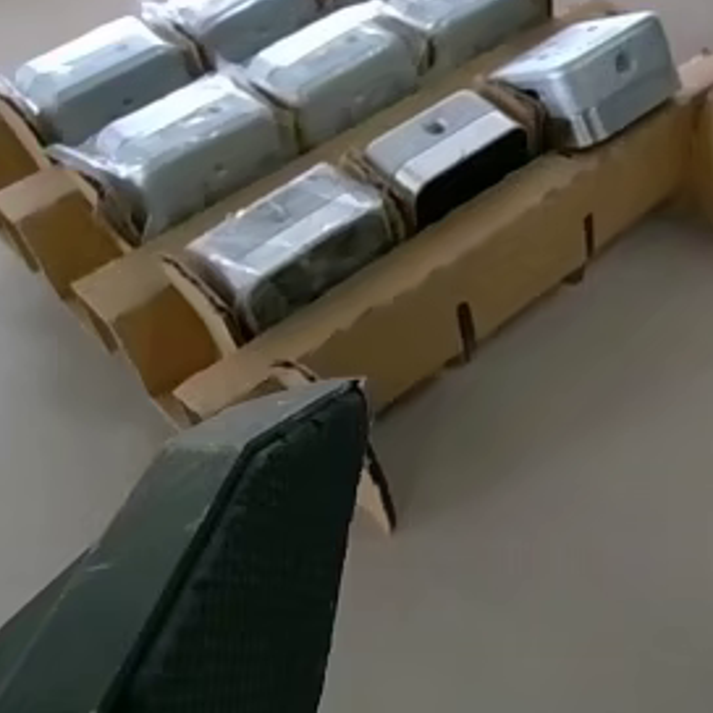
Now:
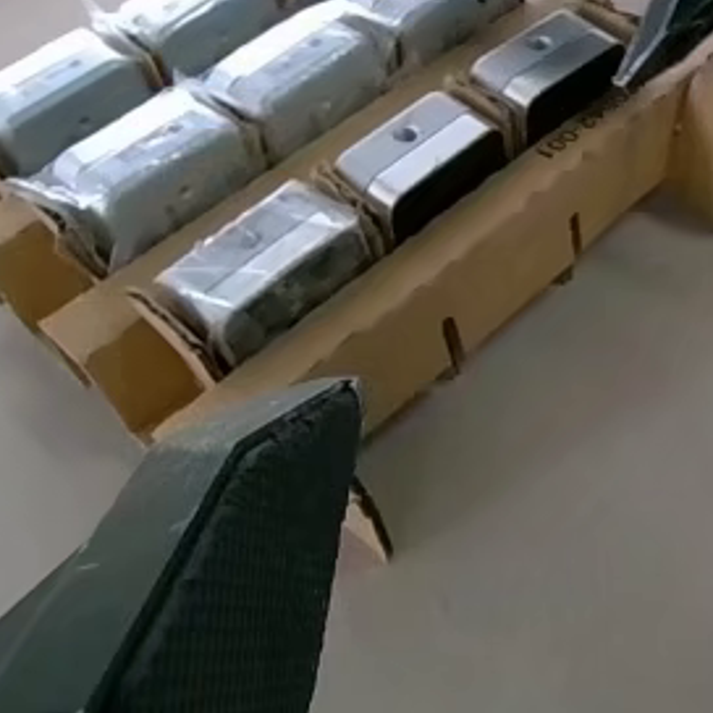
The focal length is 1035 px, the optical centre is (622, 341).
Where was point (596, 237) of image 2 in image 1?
[608, 240]
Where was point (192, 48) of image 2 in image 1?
[233, 41]
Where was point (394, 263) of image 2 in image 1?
[414, 247]
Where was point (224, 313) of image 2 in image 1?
[250, 280]
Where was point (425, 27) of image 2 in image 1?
[457, 31]
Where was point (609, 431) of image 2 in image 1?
[613, 422]
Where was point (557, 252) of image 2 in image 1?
[570, 251]
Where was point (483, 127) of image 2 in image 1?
[509, 124]
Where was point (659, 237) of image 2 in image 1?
[669, 244]
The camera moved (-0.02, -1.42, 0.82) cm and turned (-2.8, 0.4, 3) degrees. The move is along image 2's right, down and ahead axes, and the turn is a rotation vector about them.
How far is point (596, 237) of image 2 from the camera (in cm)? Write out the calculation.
Match in image 1: (608, 240)
Lens distortion: small
Corrected for the turn = (608, 240) rotated by (2.8, -0.4, -3) degrees = (594, 190)
Shift in y = 190 − 237 = -47 px
Pixels from centre = 190 − 341 = -151 px
Depth = (focal length × move down − pixels from centre × move ahead) ÷ shift = (1035 × (-1.42) − (-151) × 0.82) ÷ (-47) = (-1469.7 − (-123.82)) ÷ (-47) = -1345.88 ÷ (-47) = 28.6 cm
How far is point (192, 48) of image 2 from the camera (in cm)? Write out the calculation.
Match in image 1: (233, 41)
Lens distortion: small
Corrected for the turn = (233, 41) rotated by (2.8, -0.4, -3) degrees = (202, 6)
Shift in y = 6 − 48 = -42 px
Pixels from centre = 6 − 341 = -335 px
Depth = (focal length × move down − pixels from centre × move ahead) ÷ shift = (1035 × (-1.42) − (-335) × 0.82) ÷ (-42) = (-1469.7 − (-274.7)) ÷ (-42) = -1195 ÷ (-42) = 28.5 cm
